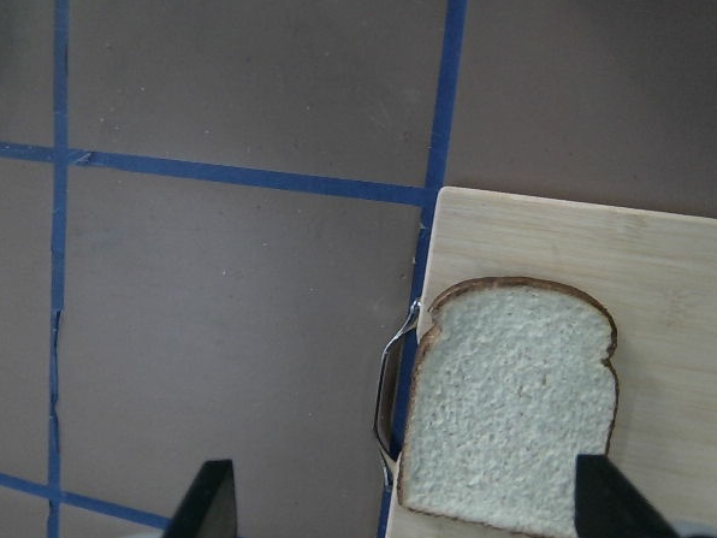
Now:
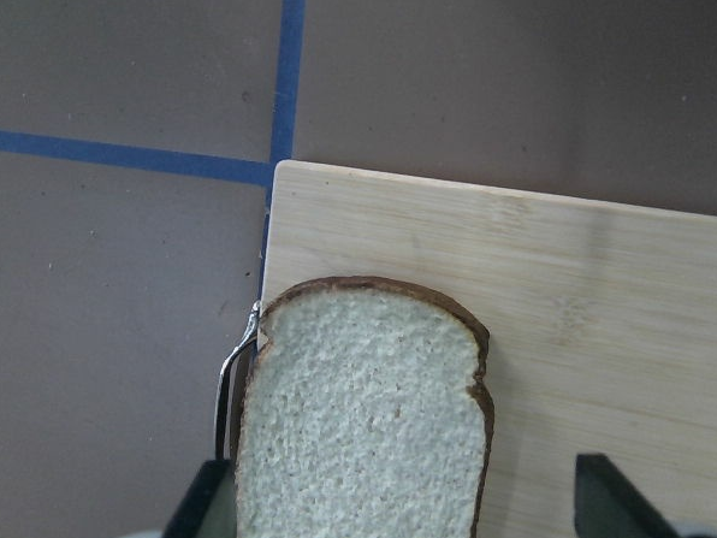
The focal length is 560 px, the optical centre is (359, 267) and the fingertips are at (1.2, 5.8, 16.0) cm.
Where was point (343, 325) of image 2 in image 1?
[500, 315]
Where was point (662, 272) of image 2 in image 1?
out of view
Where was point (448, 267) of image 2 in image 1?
[579, 268]
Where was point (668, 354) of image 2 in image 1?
out of view
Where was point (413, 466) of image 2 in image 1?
[554, 422]
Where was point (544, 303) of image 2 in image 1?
[655, 294]
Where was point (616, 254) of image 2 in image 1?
[713, 257]
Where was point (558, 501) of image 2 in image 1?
[663, 446]
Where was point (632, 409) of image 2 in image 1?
out of view
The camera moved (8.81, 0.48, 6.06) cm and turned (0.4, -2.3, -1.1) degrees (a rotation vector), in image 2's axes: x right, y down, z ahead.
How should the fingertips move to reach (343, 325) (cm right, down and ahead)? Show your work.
Same point in image 1: (500, 315)
Lens distortion: small
Without the rotation = (500, 315) rotated by (-0.4, 2.3, 1.1) degrees = (523, 322)
Shift in x = 523 - 343 = 180 px
Pixels from centre = 523 - 359 = 164 px
Depth = (focal length · move right - pixels from centre · move ahead) / shift = (560 · 8.81 - 164 · 6.06) / 180 = (4933.6 - 993.84) / 180 = 3939.76 / 180 = 21.9 cm
Right of the camera = (x - centre x) · depth / focal length = (343 - 359) · 21.9 / 560 = -0.6 cm
Down from the camera = (y - centre y) · depth / focal length = (325 - 267) · 21.9 / 560 = 2.3 cm
From the fingertips = (right, down, depth) - fingertips = (-0.6, 2.3, 21.9) - (1.2, 5.8, 16.0) = (-1.8, -3.5, 5.9) cm
Between the fingers? no
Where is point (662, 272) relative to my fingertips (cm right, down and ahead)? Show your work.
Same point in image 1: out of view, so can't triangulate
Estimated depth ≈ 19.8 cm
Right of the camera = (x - centre x) · depth / focal length = (662 - 359) · 19.8 / 560 = 10.7 cm
Down from the camera = (y - centre y) · depth / focal length = (272 - 267) · 19.8 / 560 = 0.2 cm
From the fingertips = (right, down, depth) - fingertips = (10.7, 0.2, 19.8) - (1.2, 5.8, 16.0) = (9.5, -5.6, 3.8) cm
Between the fingers? no
